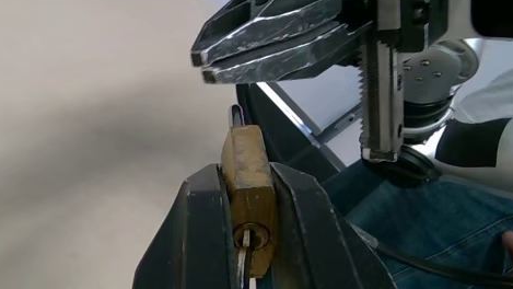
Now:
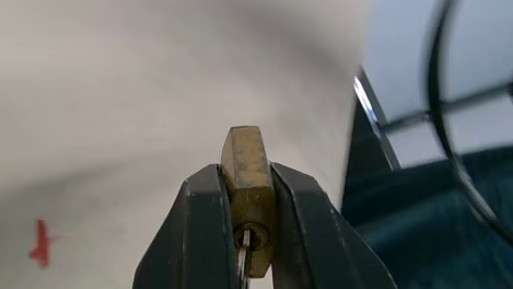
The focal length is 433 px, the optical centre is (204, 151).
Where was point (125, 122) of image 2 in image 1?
out of view
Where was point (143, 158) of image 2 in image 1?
out of view
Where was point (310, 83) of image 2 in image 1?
[179, 164]
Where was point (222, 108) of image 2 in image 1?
[85, 240]
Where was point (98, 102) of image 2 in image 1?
out of view
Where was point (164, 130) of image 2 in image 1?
out of view
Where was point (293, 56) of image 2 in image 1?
[154, 147]
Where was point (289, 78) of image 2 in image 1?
[154, 171]
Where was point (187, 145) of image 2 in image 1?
out of view
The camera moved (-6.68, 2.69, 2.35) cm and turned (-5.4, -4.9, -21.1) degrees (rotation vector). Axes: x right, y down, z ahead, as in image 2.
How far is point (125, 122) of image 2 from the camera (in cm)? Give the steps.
Same point in image 1: out of view, so can't triangulate
Depth: about 17.7 cm
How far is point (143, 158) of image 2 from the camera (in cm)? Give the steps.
Same point in image 1: out of view, so can't triangulate
Depth: about 17.9 cm
